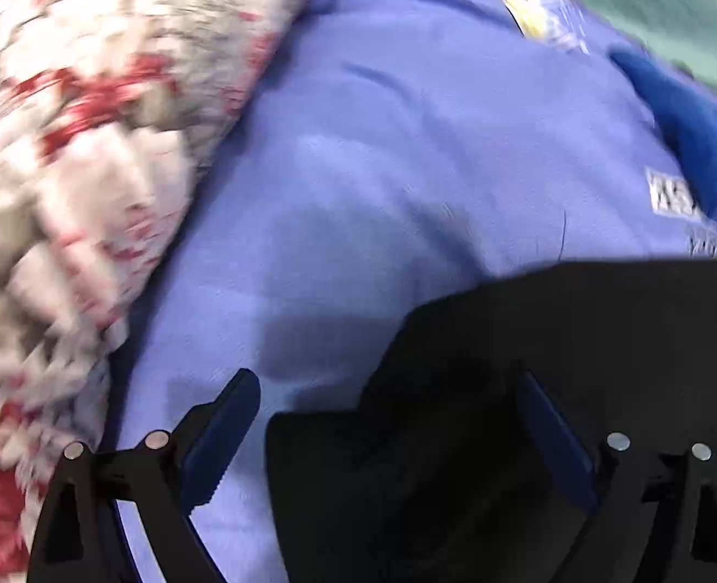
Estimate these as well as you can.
[request] At what distance from the camera does the lilac sheet near (387, 177) appear? Answer in centimetres. Return JSON.
[reply] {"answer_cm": 15.7}
[request] Tell me how far into the scene the point at (301, 19) sits, measured from the camera. Answer in centimetres. Return JSON.
[reply] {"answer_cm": 22.5}
[request] Between the point at (599, 262) and the lilac sheet near (387, 177), how far is it? Answer in centimetres. Return JSON.
[reply] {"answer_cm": 11.9}
[request] Estimate the distance from the camera to the point at (388, 60). Answer in centimetres. Return JSON.
[reply] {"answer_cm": 19.2}
[request] From this vantage point, how far off is the point at (288, 404)? Answer in centimetres. Return JSON.
[reply] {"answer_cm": 13.2}
